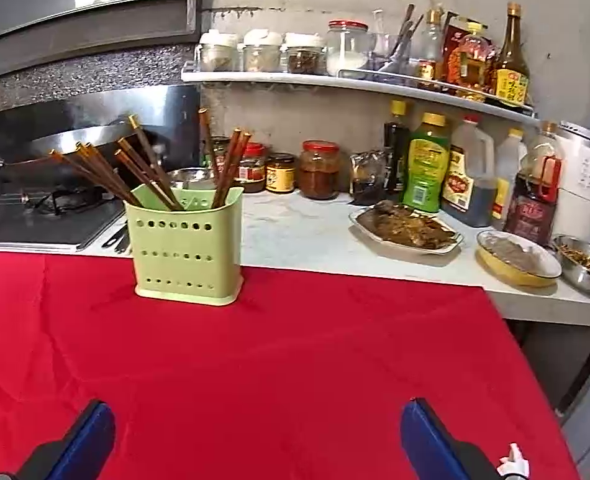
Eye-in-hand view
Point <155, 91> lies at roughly 35 in from the camera.
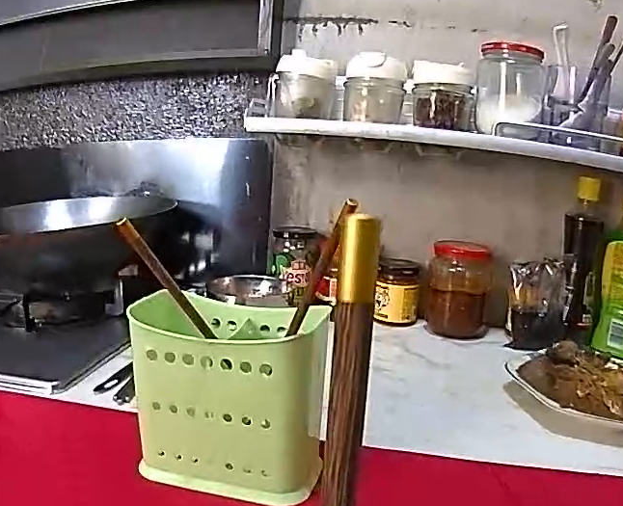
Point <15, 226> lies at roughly 35 in from the camera.
